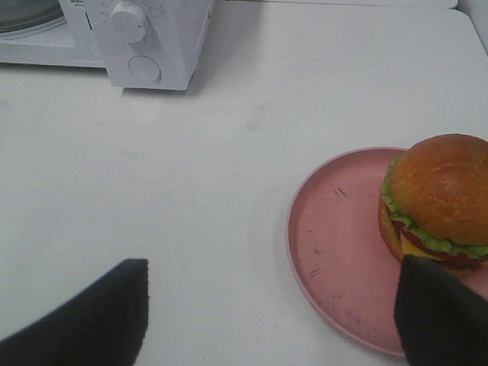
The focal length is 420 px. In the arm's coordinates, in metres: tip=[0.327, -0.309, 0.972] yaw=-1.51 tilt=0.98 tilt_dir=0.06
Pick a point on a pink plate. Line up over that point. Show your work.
Pink plate: pixel (341, 236)
Going straight down, the gripper lands: below the picture
Offset right in the picture ≈ 0.073 m
Offset up in the picture ≈ 0.140 m
Picture right, in the arm's axes = (cos(yaw), sin(yaw)) = (cos(-1.51), sin(-1.51)) = (0.061, -0.998)
Picture up, in the arm's axes = (-sin(yaw), cos(yaw)) = (0.998, 0.061)
Move = offset right × picture right + offset up × picture up = 0.073 × (0.061, -0.998) + 0.140 × (0.998, 0.061) = (0.144, -0.064) m
Goal = tip + move = (0.327, -0.309) + (0.144, -0.064) = (0.471, -0.373) m
Distance to move = √(0.144² + (-0.064)²) = 0.158 m
Lined up before the move (within 0.02 m)? 0.158 ≥ 0.02, so no
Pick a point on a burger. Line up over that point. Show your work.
Burger: pixel (452, 194)
Going straight down, the gripper lands: below the picture
Offset right in the picture ≈ 0.137 m
Offset up in the picture ≈ 0.127 m
Picture right, in the arm's axes = (cos(yaw), sin(yaw)) = (cos(-1.51), sin(-1.51)) = (0.061, -0.998)
Picture up, in the arm's axes = (-sin(yaw), cos(yaw)) = (0.998, 0.061)
Move = offset right × picture right + offset up × picture up = 0.137 × (0.061, -0.998) + 0.127 × (0.998, 0.061) = (0.135, -0.129) m
Goal = tip + move = (0.327, -0.309) + (0.135, -0.129) = (0.462, -0.438) m
Distance to move = √(0.135² + (-0.129)²) = 0.187 m
Lined up before the move (within 0.02 m)? 0.187 ≥ 0.02, so no
